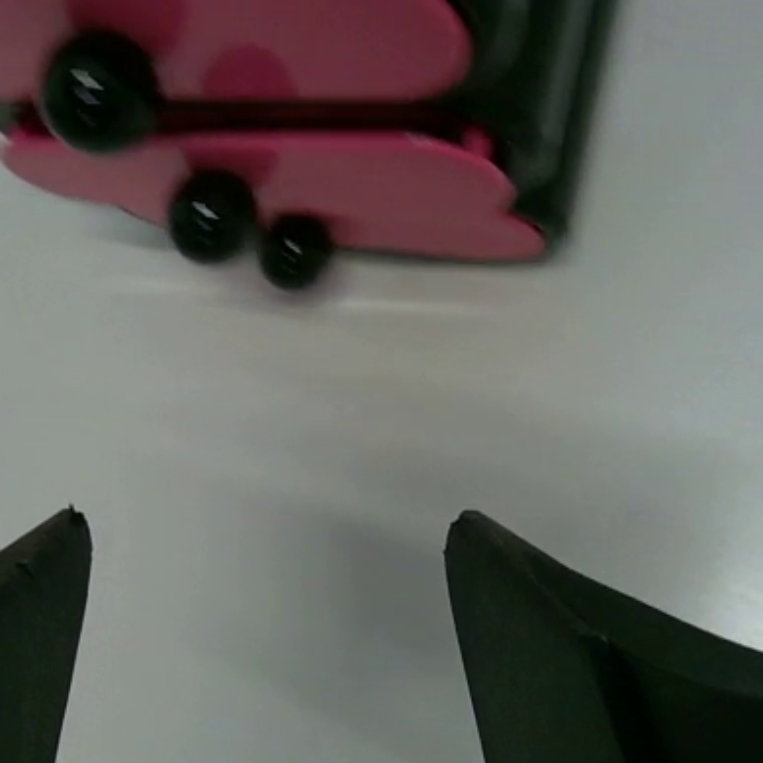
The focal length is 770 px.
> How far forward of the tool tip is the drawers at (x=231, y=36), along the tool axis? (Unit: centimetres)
9.5 centimetres
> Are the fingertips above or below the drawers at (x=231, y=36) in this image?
Below
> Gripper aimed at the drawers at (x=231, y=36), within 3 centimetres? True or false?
False
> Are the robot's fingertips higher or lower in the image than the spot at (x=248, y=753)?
Higher
